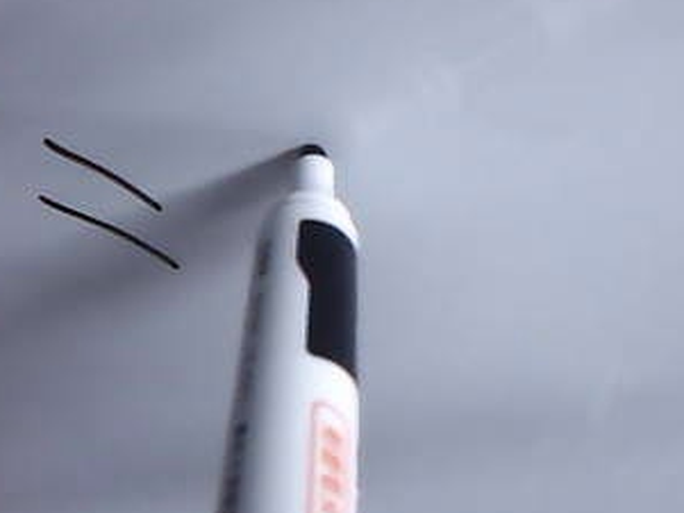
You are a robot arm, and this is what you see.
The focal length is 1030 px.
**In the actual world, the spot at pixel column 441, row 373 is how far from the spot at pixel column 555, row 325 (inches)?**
About 1.0 inches.

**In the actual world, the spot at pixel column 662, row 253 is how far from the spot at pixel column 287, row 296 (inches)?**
About 2.6 inches.

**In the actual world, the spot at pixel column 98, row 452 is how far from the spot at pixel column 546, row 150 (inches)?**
About 5.6 inches.

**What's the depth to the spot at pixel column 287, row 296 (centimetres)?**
About 13.0 centimetres.

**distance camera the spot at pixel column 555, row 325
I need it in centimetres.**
About 17.7 centimetres.

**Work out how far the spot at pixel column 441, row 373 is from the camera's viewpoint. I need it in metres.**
About 0.193 metres.

